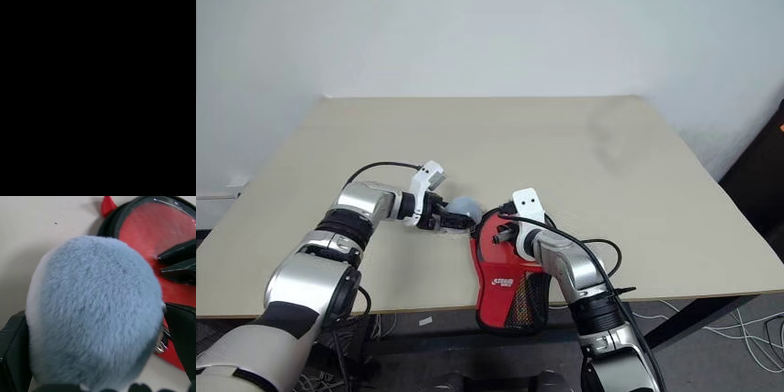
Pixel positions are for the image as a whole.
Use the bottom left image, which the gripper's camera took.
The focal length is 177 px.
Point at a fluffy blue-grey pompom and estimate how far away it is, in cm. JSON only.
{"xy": [94, 312], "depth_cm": 6.4}
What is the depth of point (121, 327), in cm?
6.6
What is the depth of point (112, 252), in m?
0.077
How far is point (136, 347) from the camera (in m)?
0.068
